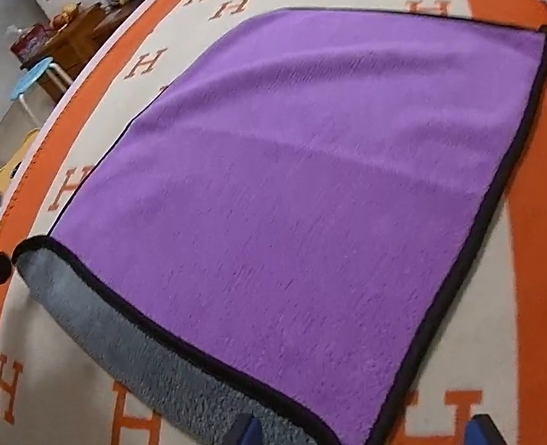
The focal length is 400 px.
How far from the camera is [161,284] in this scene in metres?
0.216

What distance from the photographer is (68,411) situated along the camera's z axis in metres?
0.202

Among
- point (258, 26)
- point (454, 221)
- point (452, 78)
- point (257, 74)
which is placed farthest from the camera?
point (258, 26)

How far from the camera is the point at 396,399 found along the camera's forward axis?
0.465 feet

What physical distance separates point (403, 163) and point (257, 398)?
14.2 centimetres

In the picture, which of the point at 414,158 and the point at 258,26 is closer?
the point at 414,158

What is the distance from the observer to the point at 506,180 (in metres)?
0.181

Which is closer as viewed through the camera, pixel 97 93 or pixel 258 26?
pixel 258 26

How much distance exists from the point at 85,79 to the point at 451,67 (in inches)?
17.67

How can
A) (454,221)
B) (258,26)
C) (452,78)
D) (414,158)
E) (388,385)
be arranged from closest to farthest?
(388,385) < (454,221) < (414,158) < (452,78) < (258,26)

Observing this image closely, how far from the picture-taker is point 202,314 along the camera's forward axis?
0.642ft

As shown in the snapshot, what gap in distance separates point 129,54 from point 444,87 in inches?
15.39

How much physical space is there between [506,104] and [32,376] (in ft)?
1.197

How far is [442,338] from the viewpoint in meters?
0.152

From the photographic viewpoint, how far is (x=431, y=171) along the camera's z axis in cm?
19.7

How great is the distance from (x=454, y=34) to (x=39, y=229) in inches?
14.89

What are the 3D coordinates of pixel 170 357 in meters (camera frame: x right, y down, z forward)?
(-0.049, 0.058, 0.166)

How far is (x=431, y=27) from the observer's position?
0.276m

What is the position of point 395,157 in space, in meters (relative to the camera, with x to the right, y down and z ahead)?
(0.066, -0.038, 0.210)

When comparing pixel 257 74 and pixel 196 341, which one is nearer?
pixel 196 341

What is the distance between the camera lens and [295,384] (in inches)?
6.29

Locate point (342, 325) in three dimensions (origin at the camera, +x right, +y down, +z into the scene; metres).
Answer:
(0.030, 0.046, 0.167)

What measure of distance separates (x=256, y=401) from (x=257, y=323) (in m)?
0.045
